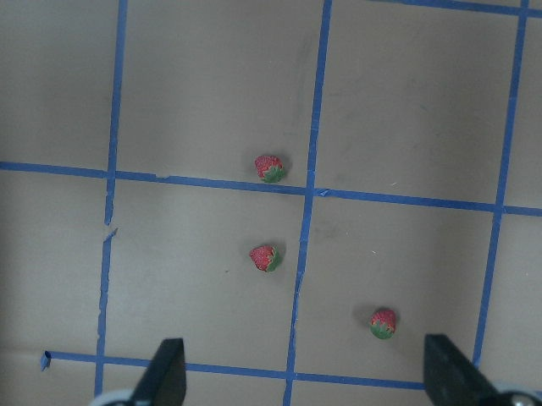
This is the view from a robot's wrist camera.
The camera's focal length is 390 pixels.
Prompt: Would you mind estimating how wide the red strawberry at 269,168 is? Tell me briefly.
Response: Close to 32 millimeters.

